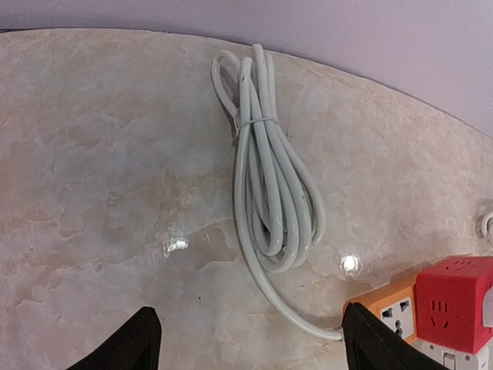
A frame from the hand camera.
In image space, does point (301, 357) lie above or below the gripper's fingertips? Point (301, 357) appears below the gripper's fingertips in the picture.
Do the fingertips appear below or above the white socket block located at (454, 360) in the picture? The fingertips appear above the white socket block located at (454, 360) in the picture.
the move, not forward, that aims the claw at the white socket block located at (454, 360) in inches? Shift it 6.5 inches to the right and 3.9 inches down.
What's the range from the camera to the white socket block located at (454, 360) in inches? Looks like 5.5 inches.
